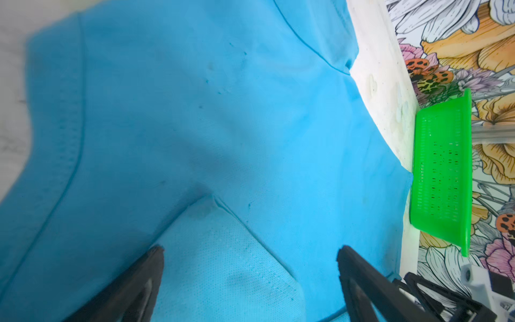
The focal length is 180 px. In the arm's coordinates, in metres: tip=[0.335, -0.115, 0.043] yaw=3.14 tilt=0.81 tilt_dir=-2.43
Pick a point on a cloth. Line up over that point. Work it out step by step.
Cloth: at (186, 101)
Going straight down, the gripper lands at: (221, 240)
Offset right in the image ~ -0.023 m
Offset up in the image ~ 0.081 m
Image right, in the arm's axes = (cos(yaw), sin(yaw)) = (cos(3.14), sin(3.14)) = (-1.000, 0.002)
Image up, in the arm's axes = (-sin(yaw), cos(yaw)) = (-0.002, -1.000)
Move = offset right * image right + offset up * image up = -0.023 * (-1.000, 0.002) + 0.081 * (-0.002, -1.000) = (0.023, -0.081) m
Goal = tip + move = (0.335, -0.115) + (0.023, -0.081) = (0.358, -0.196) m
Length of the move = sqrt(0.023**2 + (-0.081)**2) = 0.084 m
Lined up before moving (within 0.02 m)? 0.084 >= 0.02, so no
